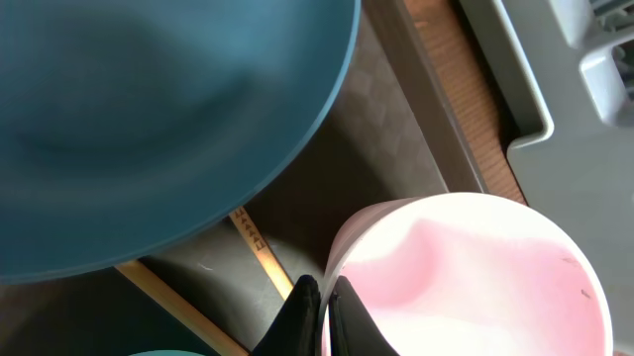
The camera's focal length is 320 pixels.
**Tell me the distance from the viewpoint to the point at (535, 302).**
It's 9.6 centimeters away.

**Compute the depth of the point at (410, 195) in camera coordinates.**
18.2 centimeters from the camera.

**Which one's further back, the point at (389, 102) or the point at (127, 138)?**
I'd go with the point at (389, 102).

